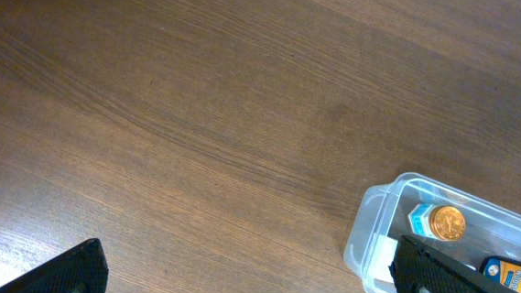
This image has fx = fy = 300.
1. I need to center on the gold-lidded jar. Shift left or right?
The gold-lidded jar? right.
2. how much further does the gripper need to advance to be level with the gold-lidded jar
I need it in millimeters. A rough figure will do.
199 millimetres more.
